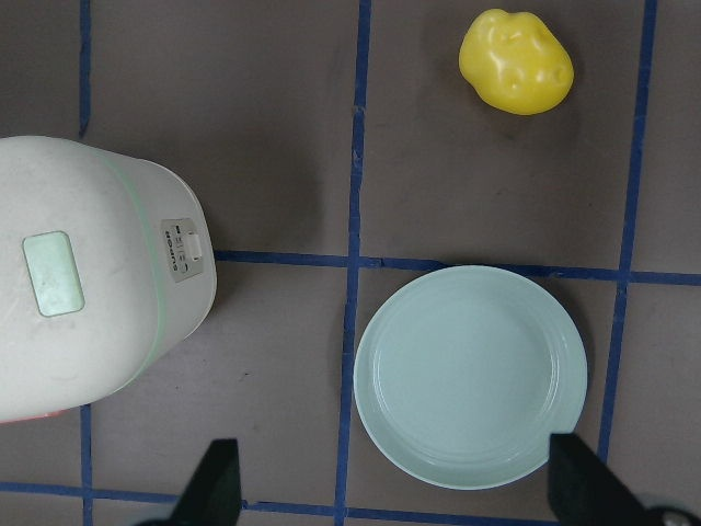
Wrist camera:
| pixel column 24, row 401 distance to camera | 29 centimetres |
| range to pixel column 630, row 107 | 43 centimetres |
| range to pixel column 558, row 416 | 45 centimetres |
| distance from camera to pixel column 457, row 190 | 45 centimetres |
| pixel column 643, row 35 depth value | 43 centimetres |
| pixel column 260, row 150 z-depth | 45 centimetres |
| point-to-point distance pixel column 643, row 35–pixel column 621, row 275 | 21 centimetres |
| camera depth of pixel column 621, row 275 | 45 centimetres |
